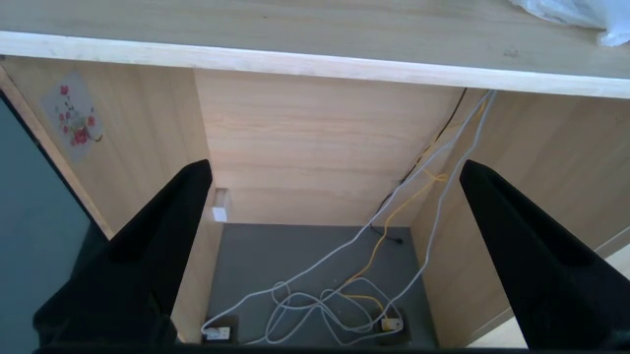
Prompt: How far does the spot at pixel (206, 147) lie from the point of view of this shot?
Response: Roughly 92.3cm from the viewpoint.

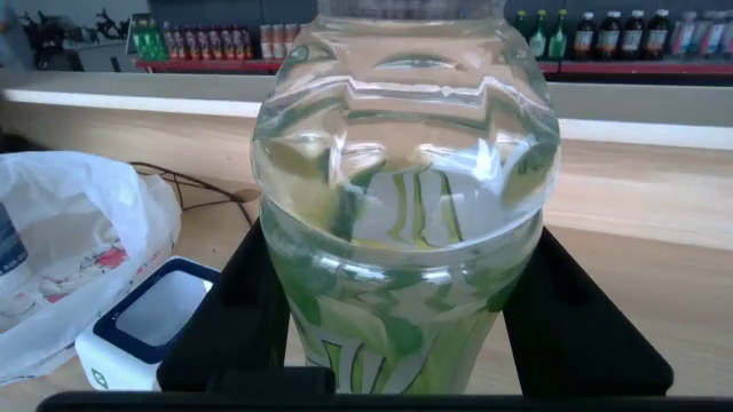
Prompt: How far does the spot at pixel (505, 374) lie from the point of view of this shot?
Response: Roughly 30.8cm from the viewpoint.

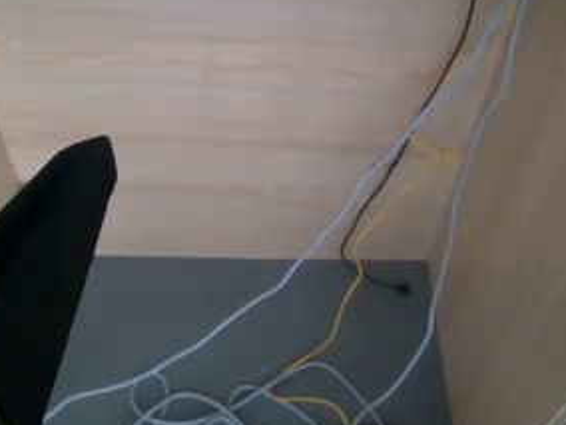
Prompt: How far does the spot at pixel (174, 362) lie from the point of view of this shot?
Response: Roughly 114.9cm from the viewpoint.

